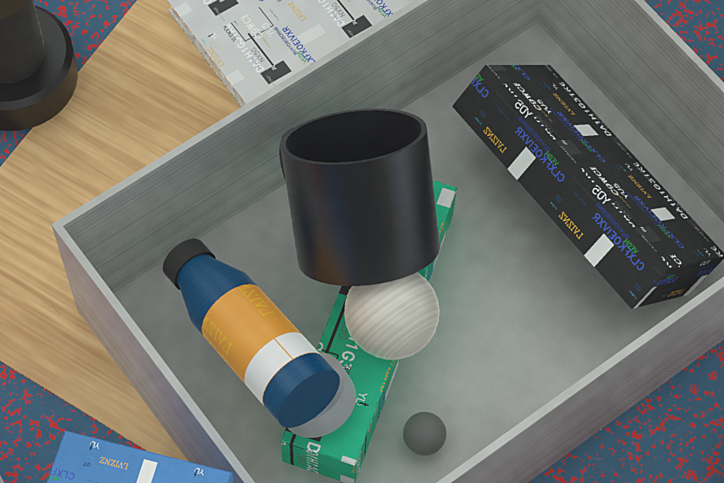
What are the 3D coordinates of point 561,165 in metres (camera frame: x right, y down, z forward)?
(0.123, -0.047, 1.093)

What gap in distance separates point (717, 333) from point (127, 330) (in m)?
0.368

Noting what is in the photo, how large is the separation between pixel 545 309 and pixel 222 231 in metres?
0.216

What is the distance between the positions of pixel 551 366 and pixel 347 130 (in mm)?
198

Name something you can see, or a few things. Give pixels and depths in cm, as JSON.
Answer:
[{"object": "ball", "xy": [392, 316], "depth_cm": 103.1}, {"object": "mug", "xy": [362, 198], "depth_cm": 100.8}]

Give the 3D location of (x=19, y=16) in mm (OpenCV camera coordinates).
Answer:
(-215, -141, 1112)

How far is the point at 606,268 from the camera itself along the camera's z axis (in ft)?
3.547

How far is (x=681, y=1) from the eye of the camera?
4.098ft

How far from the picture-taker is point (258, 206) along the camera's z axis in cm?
116.4

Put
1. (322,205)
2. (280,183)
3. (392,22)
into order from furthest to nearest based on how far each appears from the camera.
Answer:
(280,183)
(392,22)
(322,205)

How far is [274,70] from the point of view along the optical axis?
1198mm

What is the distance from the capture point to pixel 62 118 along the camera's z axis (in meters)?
1.194

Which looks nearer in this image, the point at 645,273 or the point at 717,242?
the point at 645,273

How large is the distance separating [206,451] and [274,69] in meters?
0.305

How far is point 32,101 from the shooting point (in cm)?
116.2

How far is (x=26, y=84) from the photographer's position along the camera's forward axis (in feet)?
3.823

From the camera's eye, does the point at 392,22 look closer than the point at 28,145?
Yes

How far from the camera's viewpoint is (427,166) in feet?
3.385
